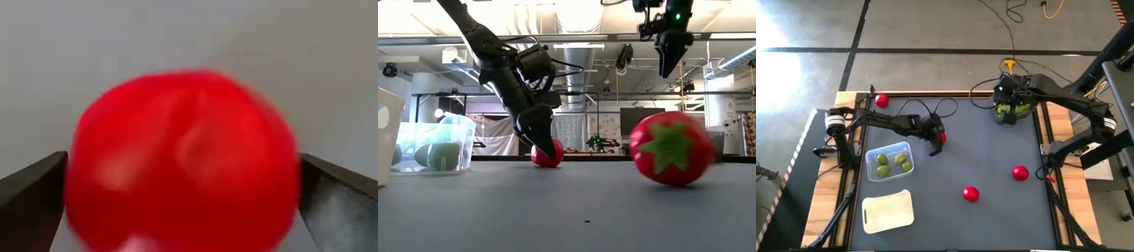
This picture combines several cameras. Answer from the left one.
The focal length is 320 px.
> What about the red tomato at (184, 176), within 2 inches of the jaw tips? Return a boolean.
True
